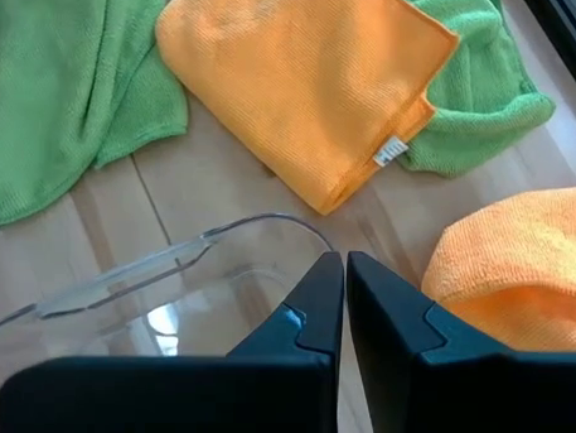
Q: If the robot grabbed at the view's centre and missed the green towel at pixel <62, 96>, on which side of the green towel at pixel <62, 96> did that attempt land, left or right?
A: right
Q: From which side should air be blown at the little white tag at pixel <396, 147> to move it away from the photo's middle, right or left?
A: left
